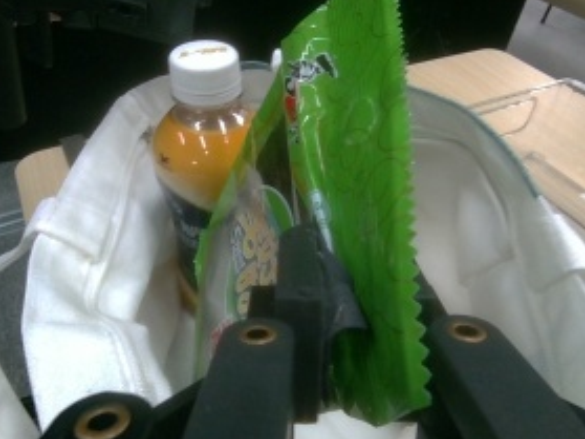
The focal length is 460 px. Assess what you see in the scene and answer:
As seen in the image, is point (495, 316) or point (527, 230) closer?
point (527, 230)

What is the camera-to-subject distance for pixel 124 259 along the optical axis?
0.732ft

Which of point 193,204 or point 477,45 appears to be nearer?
point 193,204

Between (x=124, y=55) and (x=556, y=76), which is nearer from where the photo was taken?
(x=124, y=55)

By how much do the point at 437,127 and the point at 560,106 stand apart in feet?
1.266

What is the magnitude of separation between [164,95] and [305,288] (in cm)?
25.9

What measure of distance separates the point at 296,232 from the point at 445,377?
4.3 centimetres

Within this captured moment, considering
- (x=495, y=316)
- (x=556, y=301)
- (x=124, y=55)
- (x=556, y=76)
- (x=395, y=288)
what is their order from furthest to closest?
(x=556, y=76) > (x=124, y=55) > (x=495, y=316) > (x=556, y=301) > (x=395, y=288)

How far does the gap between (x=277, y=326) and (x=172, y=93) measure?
0.157m

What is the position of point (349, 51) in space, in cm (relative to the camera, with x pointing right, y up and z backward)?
(1.1, 3.4, -9.2)

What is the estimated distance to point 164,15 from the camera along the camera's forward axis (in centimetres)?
20.2

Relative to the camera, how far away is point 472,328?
2.83 inches

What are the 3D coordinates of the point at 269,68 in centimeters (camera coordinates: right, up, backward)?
(-1.3, 8.7, -26.4)

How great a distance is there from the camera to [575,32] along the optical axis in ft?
7.213

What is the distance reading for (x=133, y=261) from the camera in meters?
0.227

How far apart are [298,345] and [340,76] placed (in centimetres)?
5.5

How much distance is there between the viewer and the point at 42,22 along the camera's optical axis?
21.0cm

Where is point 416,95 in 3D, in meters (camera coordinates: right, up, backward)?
(0.058, 0.058, -0.214)

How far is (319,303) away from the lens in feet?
0.245

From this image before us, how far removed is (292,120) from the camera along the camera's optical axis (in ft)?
0.364

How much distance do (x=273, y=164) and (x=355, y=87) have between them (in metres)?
0.045

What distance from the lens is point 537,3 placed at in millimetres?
2400

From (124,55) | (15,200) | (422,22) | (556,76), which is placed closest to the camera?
(124,55)
